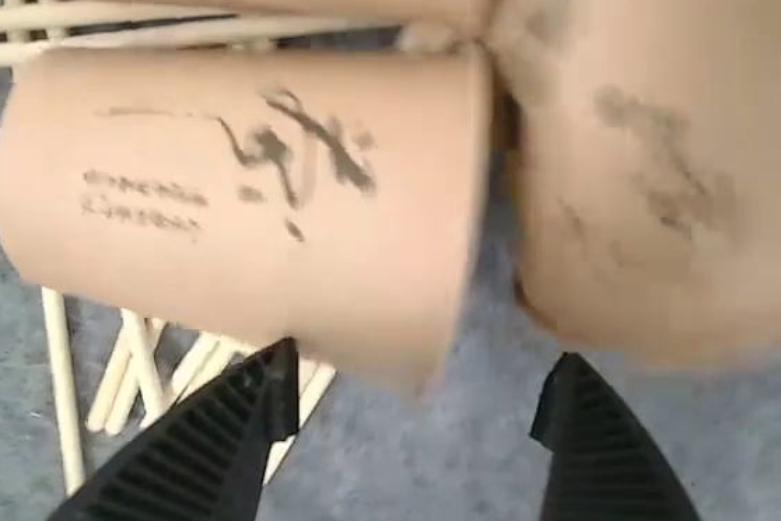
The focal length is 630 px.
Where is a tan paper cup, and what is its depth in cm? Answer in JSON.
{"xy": [259, 199], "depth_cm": 10.8}
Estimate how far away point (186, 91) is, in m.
0.115
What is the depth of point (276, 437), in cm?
11.7
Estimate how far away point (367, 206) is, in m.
0.106
